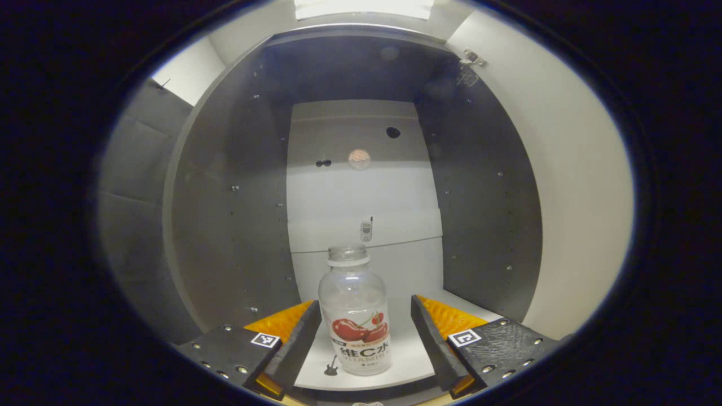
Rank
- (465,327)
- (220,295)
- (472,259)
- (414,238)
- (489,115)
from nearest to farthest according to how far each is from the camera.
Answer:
(465,327) < (220,295) < (489,115) < (472,259) < (414,238)

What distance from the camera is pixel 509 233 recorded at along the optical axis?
0.216 m

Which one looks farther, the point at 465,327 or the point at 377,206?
the point at 377,206

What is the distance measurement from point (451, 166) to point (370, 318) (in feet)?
1.262

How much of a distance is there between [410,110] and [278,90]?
0.406 metres

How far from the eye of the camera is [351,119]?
0.460 meters

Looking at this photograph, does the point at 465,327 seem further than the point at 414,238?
No

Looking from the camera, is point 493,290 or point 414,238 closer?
point 493,290

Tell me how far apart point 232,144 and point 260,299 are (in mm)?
240

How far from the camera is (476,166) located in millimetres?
292

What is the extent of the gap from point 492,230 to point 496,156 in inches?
5.91

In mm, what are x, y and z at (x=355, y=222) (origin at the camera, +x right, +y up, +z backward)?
(-13, -44, -422)

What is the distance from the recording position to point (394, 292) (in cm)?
40.7

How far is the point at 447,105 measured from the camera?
0.336m

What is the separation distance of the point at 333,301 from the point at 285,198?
12.44 inches

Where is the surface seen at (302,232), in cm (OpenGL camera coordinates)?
(-13.5, -6.9, -40.0)

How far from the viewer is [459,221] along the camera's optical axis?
36.1 cm

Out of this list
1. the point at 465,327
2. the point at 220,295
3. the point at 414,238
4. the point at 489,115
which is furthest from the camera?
the point at 414,238

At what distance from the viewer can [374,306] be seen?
0.466 ft

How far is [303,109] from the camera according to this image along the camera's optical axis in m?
0.445

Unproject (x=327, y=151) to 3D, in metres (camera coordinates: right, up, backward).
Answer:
(-0.084, 0.157, -0.436)

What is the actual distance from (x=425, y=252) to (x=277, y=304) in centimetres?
36.9

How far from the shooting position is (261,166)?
26.4cm
